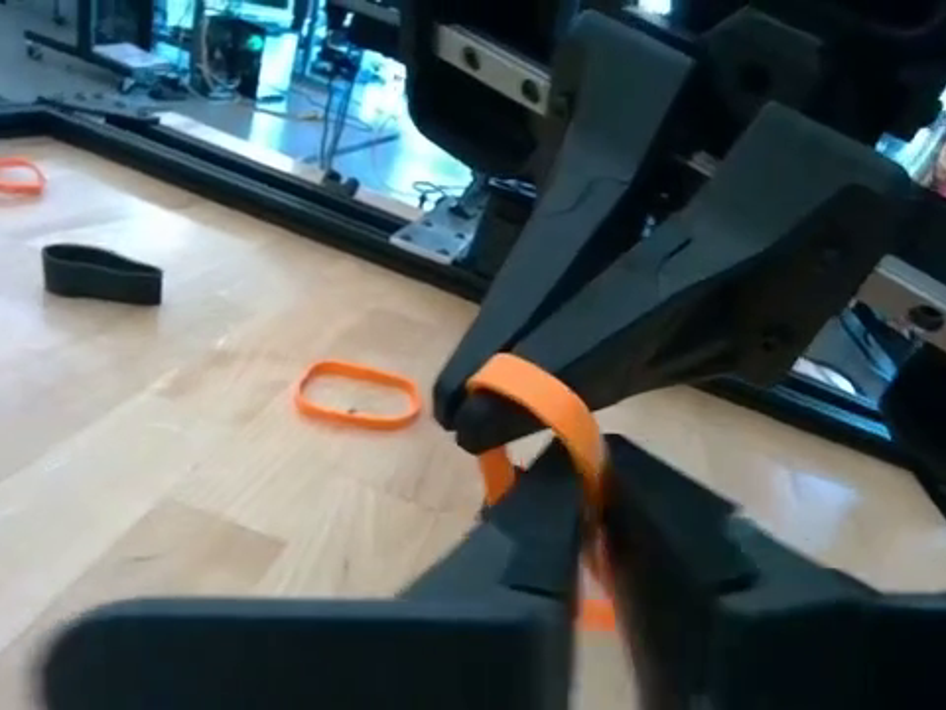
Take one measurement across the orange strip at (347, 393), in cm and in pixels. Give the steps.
Actual size: about 6.3 cm
Edges: (298, 383), (419, 408)
Apparent size = sqrt((419 - 298)^2 + (408 - 383)^2) = 124 px
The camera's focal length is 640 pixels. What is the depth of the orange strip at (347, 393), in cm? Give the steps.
Depth = focal length * actual size / apparent size = 640 * 6.3 / 124 = 32.5 cm
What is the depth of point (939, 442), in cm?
13.6
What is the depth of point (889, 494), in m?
0.445
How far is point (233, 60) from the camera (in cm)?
362.9
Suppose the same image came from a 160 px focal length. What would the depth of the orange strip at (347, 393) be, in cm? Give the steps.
Depth = focal length * actual size / apparent size = 160 * 6.3 / 124 = 8.1 cm
